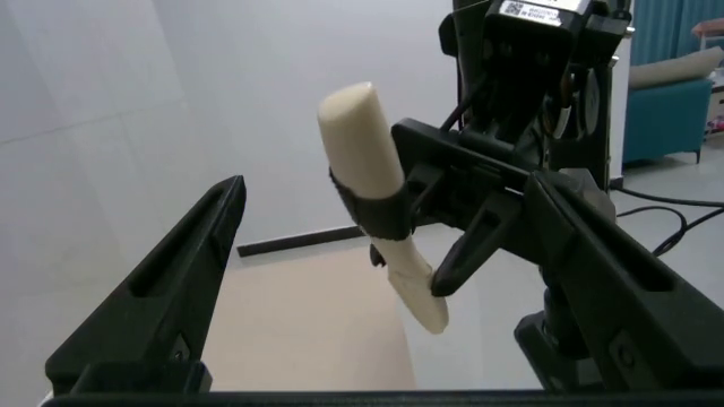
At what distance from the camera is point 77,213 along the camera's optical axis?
0.793 meters

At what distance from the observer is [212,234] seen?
0.325ft

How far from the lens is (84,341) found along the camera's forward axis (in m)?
0.068

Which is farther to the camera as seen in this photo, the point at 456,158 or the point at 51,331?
the point at 51,331

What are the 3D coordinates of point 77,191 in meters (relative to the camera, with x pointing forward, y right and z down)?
(0.806, -0.636, -0.040)

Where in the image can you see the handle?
(356,129)

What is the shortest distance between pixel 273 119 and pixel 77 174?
91.3 centimetres

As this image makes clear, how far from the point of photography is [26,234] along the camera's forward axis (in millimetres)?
661

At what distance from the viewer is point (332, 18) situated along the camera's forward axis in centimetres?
157.6

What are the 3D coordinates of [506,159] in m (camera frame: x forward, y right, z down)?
(0.215, 0.083, -0.029)

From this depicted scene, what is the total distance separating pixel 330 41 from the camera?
5.159ft

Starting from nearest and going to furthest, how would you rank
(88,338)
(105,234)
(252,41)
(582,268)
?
(88,338) → (582,268) → (105,234) → (252,41)

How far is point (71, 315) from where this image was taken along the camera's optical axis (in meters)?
0.720

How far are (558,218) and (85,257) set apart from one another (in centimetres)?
95.5

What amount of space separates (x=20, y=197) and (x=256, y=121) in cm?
105.2

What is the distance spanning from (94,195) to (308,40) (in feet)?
3.453

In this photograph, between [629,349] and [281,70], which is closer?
[629,349]

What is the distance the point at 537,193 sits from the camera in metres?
0.119
